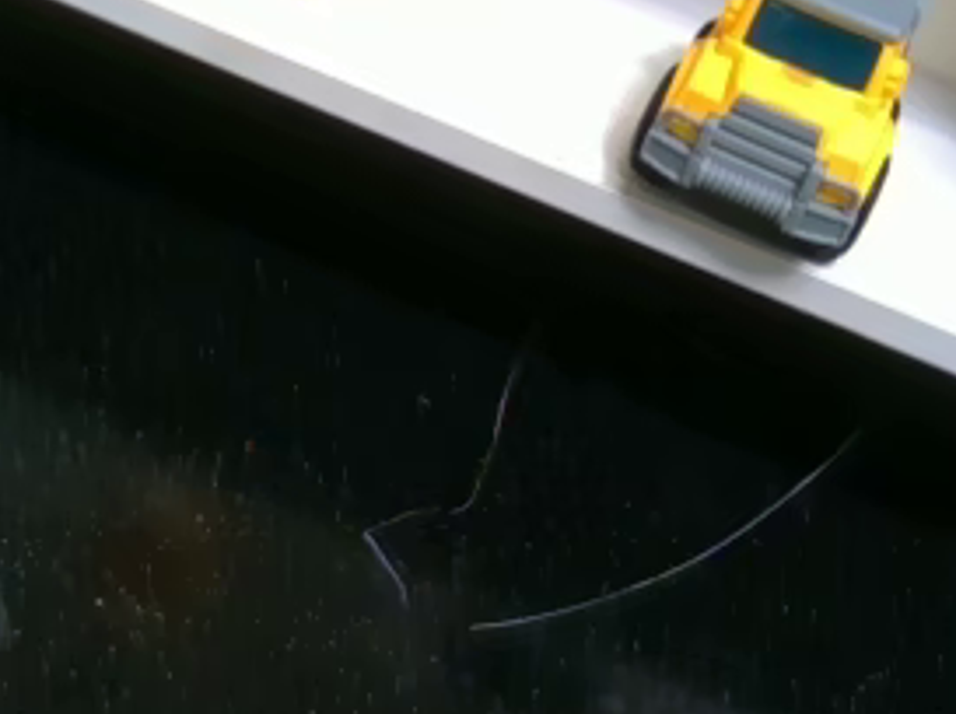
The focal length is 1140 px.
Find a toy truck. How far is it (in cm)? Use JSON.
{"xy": [768, 120], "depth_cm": 27.6}
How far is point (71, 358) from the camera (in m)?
0.33
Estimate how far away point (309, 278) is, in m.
0.40
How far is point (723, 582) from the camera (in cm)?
33.3
